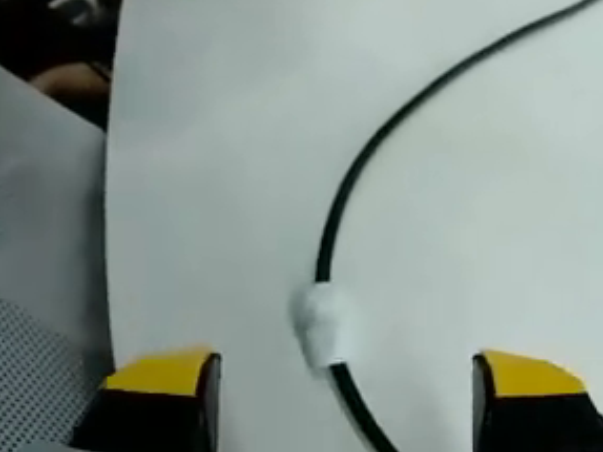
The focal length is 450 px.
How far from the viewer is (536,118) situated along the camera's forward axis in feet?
0.69

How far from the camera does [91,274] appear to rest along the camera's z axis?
0.797 ft

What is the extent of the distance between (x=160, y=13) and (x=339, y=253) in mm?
311

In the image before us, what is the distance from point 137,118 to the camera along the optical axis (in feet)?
0.95

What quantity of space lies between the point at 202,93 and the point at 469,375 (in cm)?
23.6

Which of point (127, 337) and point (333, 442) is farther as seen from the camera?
point (127, 337)

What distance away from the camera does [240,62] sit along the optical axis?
296mm

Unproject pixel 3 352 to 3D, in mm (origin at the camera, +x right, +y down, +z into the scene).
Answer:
(-147, 70, 179)

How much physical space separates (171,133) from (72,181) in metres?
0.07

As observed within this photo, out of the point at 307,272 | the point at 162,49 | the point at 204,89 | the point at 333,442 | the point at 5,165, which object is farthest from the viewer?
the point at 162,49

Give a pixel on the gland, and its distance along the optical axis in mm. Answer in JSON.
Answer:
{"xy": [322, 324], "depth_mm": 183}

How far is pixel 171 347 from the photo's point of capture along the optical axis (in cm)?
19.5

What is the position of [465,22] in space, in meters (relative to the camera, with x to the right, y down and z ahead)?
(0.111, -0.135, 0.263)

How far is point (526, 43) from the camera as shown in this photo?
239 mm

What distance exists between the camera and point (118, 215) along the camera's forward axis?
0.24 m

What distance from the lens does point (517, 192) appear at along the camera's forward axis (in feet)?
0.63

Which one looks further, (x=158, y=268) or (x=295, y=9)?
(x=295, y=9)

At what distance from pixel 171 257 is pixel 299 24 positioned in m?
0.20
